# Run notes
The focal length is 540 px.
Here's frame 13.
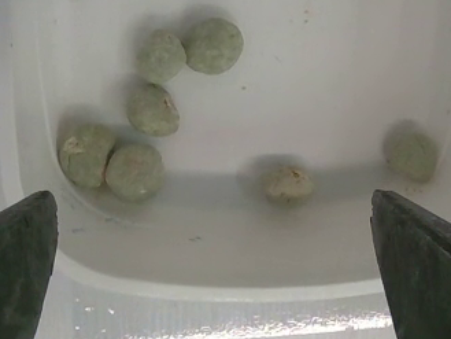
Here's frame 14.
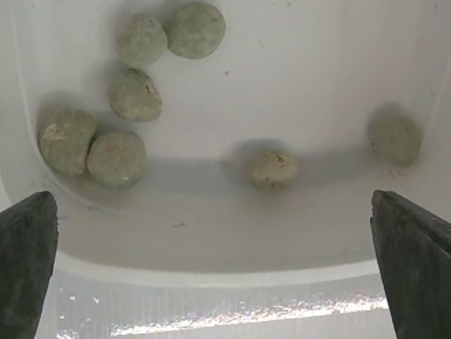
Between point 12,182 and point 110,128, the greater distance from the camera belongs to point 110,128.
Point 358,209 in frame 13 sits 0.350 m from the camera.
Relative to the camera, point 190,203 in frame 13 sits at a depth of 0.324 m.
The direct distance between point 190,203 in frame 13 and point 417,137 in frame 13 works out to 0.152 m.
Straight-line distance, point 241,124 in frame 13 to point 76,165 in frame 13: 0.102 m.
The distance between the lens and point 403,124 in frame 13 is 0.352 m.
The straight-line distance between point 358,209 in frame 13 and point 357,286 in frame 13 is 0.086 m.
